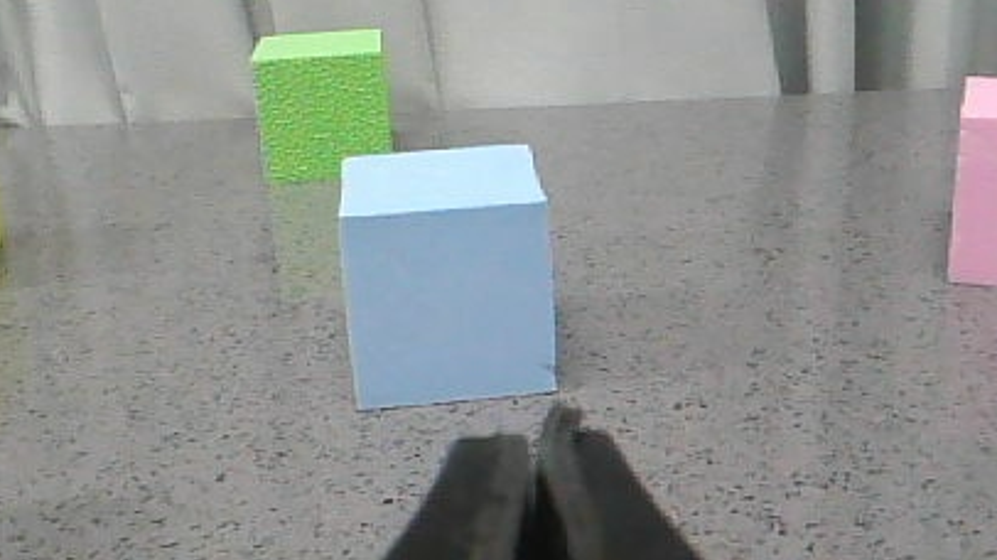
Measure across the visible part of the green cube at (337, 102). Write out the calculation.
Real size: about 5.9 cm
Endpoints: (260, 112), (386, 97)
Size in the image = sqrt((386 - 260)^2 + (112 - 97)^2) = 127 px
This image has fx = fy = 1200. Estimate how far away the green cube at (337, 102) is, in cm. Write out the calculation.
Depth = focal length * real size / size in the image = 1200 * 5.9 / 127 = 55.7 cm
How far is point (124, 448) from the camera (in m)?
0.341
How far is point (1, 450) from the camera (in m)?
0.344
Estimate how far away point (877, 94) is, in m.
0.680
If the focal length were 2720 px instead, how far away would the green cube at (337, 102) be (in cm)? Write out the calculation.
Depth = focal length * real size / size in the image = 2720 * 5.9 / 127 = 126.4 cm
